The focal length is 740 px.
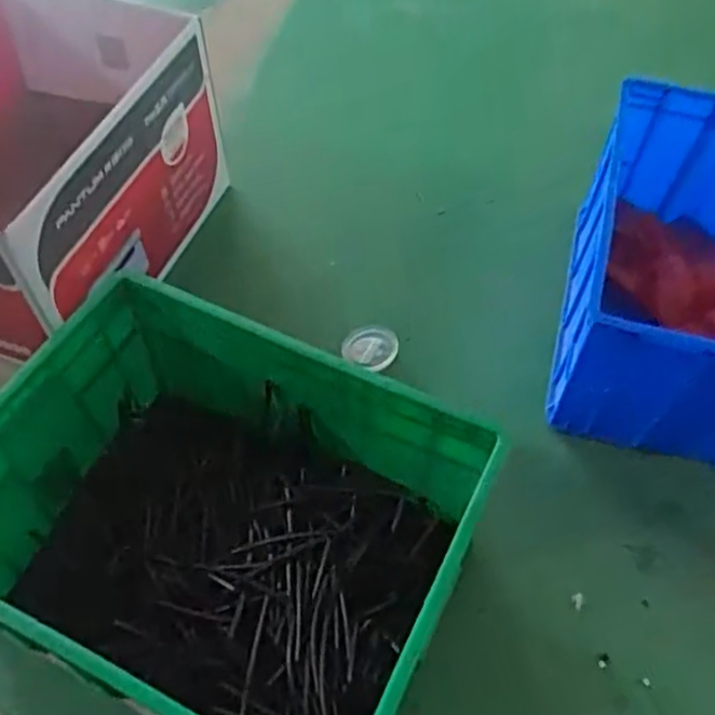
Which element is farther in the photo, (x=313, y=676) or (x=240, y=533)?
(x=240, y=533)

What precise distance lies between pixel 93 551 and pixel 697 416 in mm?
806

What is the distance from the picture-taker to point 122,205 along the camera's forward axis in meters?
1.073

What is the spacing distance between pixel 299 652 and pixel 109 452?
37.2cm

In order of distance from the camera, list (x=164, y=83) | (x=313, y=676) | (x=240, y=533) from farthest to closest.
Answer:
(x=164, y=83) → (x=240, y=533) → (x=313, y=676)

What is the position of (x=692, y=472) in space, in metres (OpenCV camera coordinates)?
(0.488, 0.168, 1.055)

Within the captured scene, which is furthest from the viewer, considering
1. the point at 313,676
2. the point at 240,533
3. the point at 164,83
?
the point at 164,83

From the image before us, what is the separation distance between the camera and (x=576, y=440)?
108.3 cm

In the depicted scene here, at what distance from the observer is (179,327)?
93.0 centimetres

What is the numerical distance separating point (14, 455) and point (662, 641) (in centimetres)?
82.1

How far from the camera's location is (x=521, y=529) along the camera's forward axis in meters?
0.984

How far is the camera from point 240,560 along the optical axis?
2.919 feet

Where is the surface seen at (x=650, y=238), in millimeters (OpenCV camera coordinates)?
(472, -191, 1177)

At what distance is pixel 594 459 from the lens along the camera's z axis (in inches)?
41.11

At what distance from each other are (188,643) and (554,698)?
17.71 inches

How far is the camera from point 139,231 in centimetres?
113.7

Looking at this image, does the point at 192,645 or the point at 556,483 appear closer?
the point at 192,645

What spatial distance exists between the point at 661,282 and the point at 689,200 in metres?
0.247

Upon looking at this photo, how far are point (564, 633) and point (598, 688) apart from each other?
0.243 feet

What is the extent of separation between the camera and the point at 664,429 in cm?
100.3

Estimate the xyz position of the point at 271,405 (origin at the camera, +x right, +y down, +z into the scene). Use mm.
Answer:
(-109, 62, 940)

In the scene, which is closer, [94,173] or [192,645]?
[192,645]

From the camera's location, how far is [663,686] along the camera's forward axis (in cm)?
89.9
